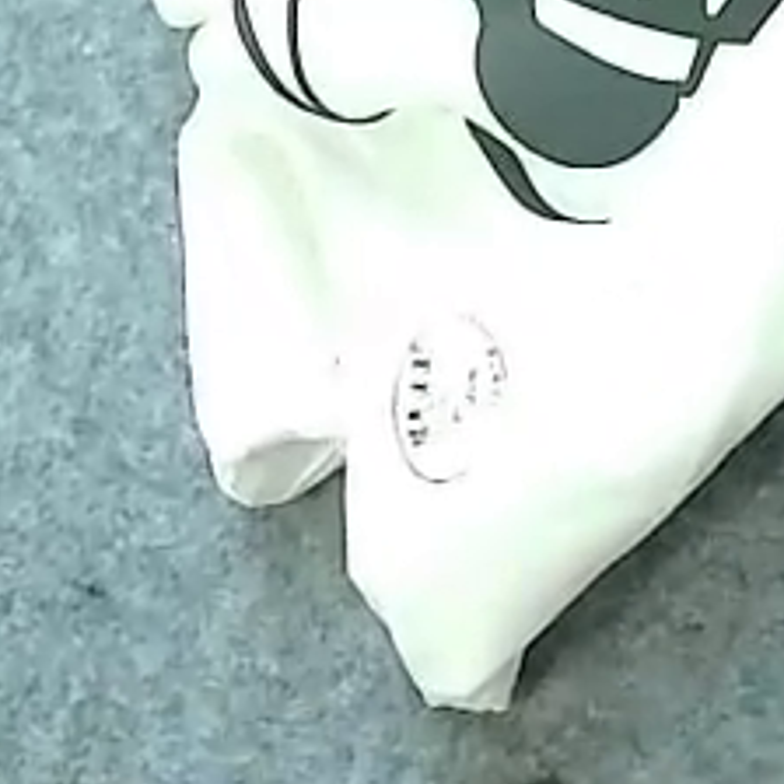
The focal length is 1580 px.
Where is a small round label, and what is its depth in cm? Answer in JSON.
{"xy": [456, 365], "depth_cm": 24.1}
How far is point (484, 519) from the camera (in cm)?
23.6
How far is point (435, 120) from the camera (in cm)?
24.3
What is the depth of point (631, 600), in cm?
25.4
